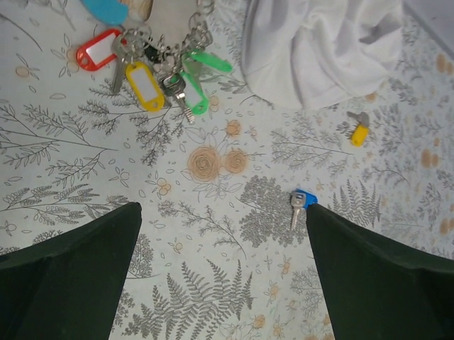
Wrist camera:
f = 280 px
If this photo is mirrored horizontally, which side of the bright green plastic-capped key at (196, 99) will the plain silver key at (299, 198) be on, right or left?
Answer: left
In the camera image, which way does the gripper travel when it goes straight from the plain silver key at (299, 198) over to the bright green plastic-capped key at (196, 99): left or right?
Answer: left
